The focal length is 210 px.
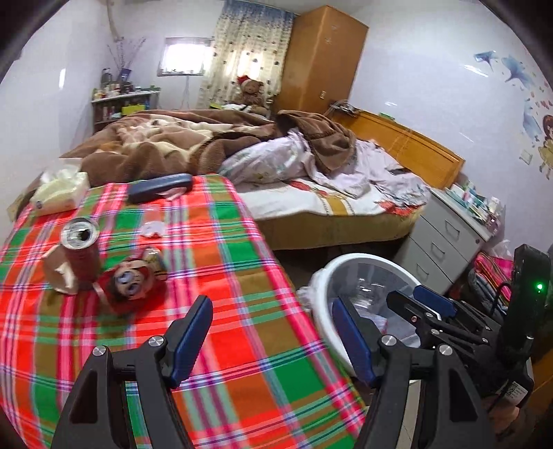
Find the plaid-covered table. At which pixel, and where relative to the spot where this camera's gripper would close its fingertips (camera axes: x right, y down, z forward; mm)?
(214, 345), offset (-61, 71, 64)

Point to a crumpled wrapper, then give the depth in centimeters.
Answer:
(152, 230), 29.8 centimeters

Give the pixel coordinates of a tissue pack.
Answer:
(59, 193)

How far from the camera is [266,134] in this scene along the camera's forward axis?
86.5 centimetres

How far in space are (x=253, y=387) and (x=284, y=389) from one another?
31 millimetres

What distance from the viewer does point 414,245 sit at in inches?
37.46

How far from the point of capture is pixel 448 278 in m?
0.772

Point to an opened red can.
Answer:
(81,250)

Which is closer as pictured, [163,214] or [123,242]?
[123,242]

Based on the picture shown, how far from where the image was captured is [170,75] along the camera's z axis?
1.652m

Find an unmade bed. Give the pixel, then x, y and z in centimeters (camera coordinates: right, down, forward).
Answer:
[311, 180], at (16.3, -27.2, 89.2)

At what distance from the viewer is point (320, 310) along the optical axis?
9.78 inches

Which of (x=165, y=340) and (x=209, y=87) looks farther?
(x=209, y=87)

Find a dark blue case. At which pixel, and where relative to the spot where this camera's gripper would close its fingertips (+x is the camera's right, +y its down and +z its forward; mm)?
[159,187], offset (-221, -142, 229)

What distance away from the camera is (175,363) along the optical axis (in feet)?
0.213

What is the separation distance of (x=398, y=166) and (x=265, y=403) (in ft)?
4.596

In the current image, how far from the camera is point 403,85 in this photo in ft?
3.786

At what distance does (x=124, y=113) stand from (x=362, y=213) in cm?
232.0

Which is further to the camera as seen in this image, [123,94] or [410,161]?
[123,94]

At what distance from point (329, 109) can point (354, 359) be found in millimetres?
2216

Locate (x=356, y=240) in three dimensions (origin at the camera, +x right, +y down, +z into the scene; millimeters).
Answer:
(351, -7, 866)

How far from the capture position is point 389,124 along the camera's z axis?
132.8 centimetres

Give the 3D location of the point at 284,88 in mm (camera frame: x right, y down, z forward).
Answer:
(116, -1768, 1970)
